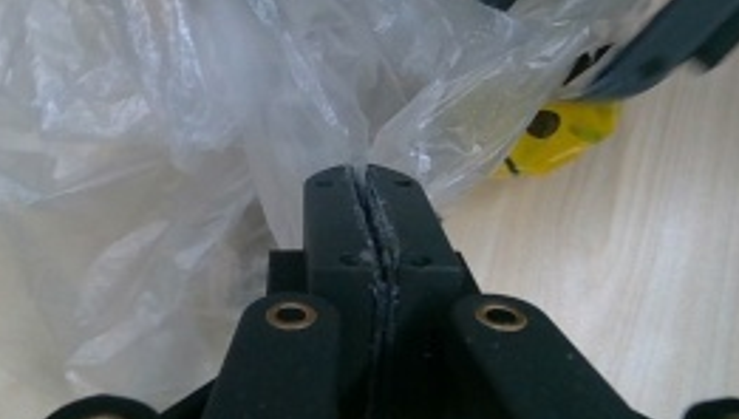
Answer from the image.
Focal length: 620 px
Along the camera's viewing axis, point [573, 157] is 8.9 inches out.
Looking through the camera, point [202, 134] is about 5.5 inches away.
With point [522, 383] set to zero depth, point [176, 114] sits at 3.1 inches.
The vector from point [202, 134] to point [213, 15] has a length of 1.1 inches.
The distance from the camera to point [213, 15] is 5.5 inches.
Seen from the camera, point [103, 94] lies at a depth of 5.9 inches.
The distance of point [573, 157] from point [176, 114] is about 5.7 inches.
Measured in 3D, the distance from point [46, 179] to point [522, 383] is 5.4 inches.
